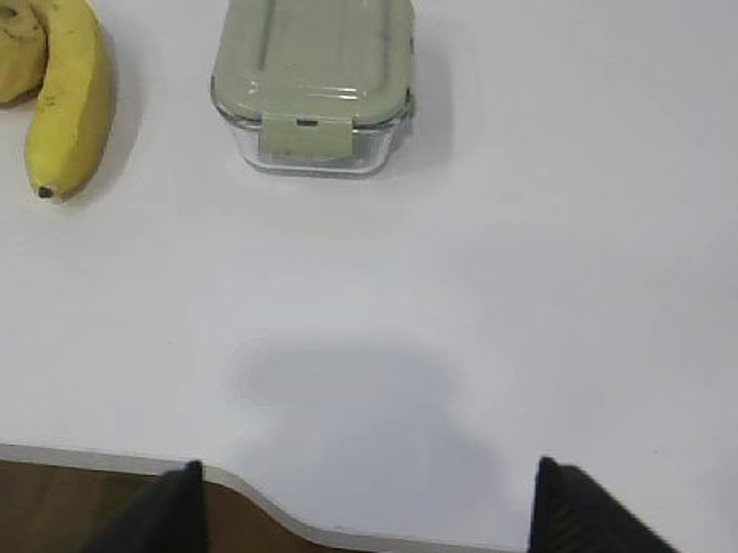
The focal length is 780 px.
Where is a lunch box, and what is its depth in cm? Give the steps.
Position in the image: (316, 80)
Endpoints: (211, 89), (413, 89)
Apparent span = 413 - 211 = 202 px
Actual span ~ 10.2 cm
Depth = focal length * actual span / apparent span = 780 * 10.2 / 202 = 39.4 cm
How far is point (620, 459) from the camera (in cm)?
35.3
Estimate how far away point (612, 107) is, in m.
0.494
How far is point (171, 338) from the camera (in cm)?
37.0
